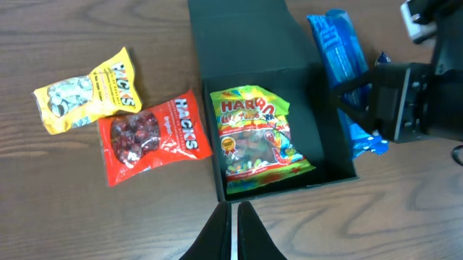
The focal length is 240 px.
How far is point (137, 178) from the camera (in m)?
0.375
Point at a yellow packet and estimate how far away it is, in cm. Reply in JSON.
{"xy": [82, 98], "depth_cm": 35.6}
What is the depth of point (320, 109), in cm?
40.1
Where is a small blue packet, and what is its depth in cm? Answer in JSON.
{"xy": [335, 36], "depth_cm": 27.2}
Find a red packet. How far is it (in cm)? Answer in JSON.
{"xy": [152, 138], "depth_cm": 35.3}
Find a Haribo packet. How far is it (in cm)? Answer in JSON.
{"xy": [264, 161], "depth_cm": 36.8}
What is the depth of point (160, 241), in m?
0.357
